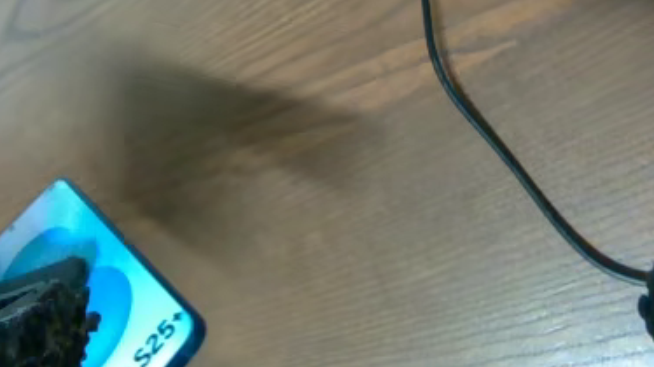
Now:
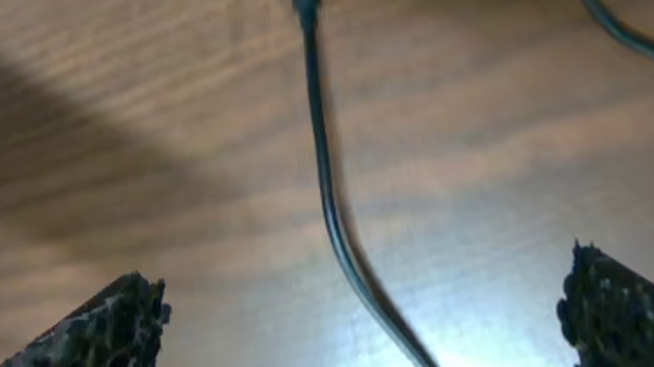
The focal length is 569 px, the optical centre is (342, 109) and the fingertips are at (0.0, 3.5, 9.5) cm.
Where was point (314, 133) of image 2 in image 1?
[423, 4]
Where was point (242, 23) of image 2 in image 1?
out of view
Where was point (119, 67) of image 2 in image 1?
out of view
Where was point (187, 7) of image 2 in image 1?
out of view
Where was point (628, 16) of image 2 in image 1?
out of view
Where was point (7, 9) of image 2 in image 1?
out of view
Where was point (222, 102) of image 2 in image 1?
out of view
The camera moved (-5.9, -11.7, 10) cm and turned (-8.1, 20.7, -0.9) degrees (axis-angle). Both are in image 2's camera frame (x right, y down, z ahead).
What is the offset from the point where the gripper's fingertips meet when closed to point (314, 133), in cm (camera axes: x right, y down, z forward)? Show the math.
In image 1: (423, 4)
Lens distortion: small
Without the rotation = (423, 4) rotated by (8.1, -20.7, 0.9) degrees = (216, -85)
Shift in y = -85 − 133 = -218 px
Pixels from centre = -85 − 109 = -194 px
Depth = (focal length × move down − pixels from centre × move ahead) / shift = (569 × (-11.7) − (-194) × 10) / (-218) = (-6657.3 − (-1940)) / (-218) = -4717.3 / (-218) = 21.6 cm
Right of the camera = (x − centre x) × depth / focal length = (314 − 342) × 21.6 / 569 = -1.1 cm
Down from the camera = (y − centre y) × depth / focal length = (133 − 109) × 21.6 / 569 = 0.9 cm
From the fingertips = (right, down, depth) − fingertips = (-1.1, 0.9, 21.6) − (0.0, 3.5, 9.5) = (-1.1, -2.6, 12.1) cm
If I closed now, would that point be between the fingertips? no
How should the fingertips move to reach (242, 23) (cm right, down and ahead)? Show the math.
In image 1: out of view, so can't triangulate
Estimated depth ≈ 22.2 cm
Right of the camera = (x − centre x) × depth / focal length = (242 − 342) × 22.2 / 569 = -3.9 cm
Down from the camera = (y − centre y) × depth / focal length = (23 − 109) × 22.2 / 569 = -3.4 cm
From the fingertips = (right, down, depth) − fingertips = (-3.9, -3.4, 22.2) − (0.0, 3.5, 9.5) = (-3.9, -6.9, 12.7) cm
If I closed now, would that point be between the fingertips? no
